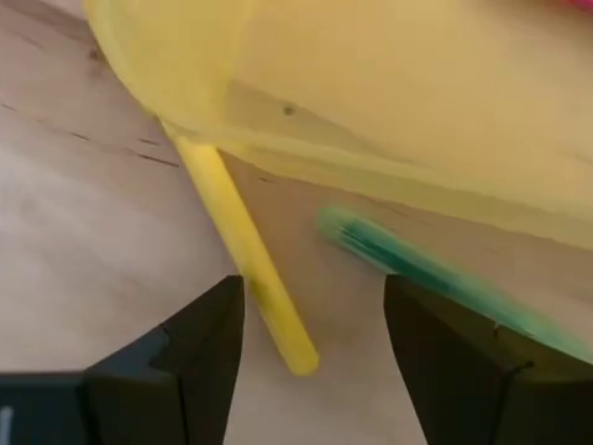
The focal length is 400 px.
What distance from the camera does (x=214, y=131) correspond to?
0.390 feet

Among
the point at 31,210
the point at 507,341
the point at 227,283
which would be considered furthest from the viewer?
the point at 31,210

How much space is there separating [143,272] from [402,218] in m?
0.081

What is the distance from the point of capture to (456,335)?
0.233 feet

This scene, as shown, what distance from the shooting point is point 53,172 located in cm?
12.0

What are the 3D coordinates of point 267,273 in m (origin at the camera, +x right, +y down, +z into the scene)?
(-0.009, 0.015, 0.116)

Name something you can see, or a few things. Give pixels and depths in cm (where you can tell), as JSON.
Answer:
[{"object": "yellow marker", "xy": [245, 262], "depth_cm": 11.6}, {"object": "green marker", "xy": [425, 275]}]

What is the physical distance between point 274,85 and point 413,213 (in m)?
0.058

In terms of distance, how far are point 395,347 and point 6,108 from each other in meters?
0.134

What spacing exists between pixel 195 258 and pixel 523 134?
10.9 centimetres

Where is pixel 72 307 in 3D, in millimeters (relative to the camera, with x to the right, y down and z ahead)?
(-69, 26, 119)

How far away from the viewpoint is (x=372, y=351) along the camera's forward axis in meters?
0.123

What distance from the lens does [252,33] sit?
0.403 feet

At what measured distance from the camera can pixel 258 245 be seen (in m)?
0.117

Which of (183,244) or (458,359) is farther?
(183,244)

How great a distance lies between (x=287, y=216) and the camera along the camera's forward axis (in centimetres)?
12.3

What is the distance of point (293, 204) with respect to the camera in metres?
0.123

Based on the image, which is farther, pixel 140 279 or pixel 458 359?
pixel 140 279
